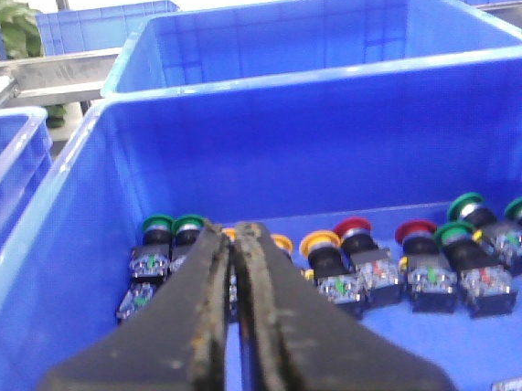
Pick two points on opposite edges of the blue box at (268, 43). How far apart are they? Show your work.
Real span: about 43.4 cm
Opposite edges: (114, 62), (493, 16)
Span in the image = sqrt((493 - 114)^2 + (62 - 16)^2) = 382 px
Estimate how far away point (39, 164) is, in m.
0.391
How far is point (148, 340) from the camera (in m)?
0.063
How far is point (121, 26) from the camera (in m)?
1.406
